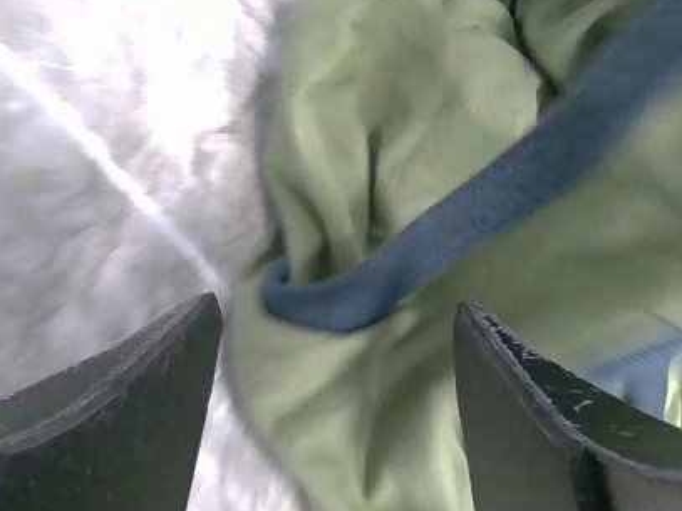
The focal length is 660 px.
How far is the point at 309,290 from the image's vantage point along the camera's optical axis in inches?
7.08

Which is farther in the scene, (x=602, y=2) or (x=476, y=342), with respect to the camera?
(x=602, y=2)

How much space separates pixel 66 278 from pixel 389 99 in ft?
0.35

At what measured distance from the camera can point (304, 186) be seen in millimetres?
198

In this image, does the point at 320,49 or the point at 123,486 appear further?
the point at 320,49

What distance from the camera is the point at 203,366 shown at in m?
0.14

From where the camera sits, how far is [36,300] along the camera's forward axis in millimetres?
168

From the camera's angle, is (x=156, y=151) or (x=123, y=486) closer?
(x=123, y=486)

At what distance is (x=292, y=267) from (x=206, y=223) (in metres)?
0.03

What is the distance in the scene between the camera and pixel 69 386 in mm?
94

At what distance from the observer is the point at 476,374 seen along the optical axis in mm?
121

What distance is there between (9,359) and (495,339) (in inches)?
4.67

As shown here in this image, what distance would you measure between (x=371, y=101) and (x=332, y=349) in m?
0.08

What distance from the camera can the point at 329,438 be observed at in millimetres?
196

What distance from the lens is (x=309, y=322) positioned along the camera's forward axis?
186 mm

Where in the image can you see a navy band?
[563, 149]

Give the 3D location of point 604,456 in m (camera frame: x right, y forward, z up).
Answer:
(0.026, 0.063, -0.020)

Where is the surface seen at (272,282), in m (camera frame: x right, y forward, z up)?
(-0.020, 0.191, -0.008)
